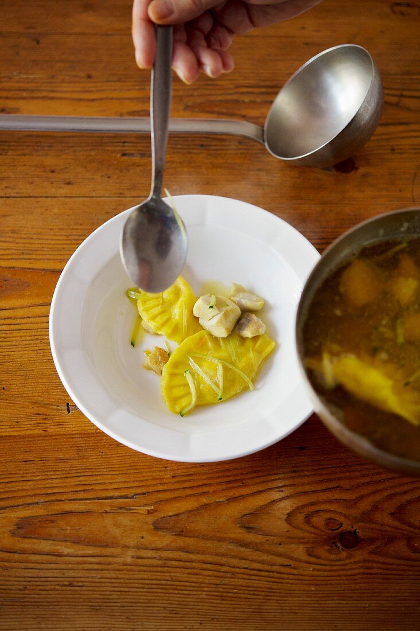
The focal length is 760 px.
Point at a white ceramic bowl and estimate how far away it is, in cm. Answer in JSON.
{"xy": [138, 389], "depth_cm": 57.8}
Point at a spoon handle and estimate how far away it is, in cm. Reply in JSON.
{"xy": [160, 105], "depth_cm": 53.0}
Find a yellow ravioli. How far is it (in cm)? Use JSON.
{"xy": [212, 369], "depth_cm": 57.0}
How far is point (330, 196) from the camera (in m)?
0.65
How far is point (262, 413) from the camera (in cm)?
54.2
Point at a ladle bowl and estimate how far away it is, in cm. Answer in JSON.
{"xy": [326, 108], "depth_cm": 65.7}
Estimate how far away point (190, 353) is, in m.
0.58
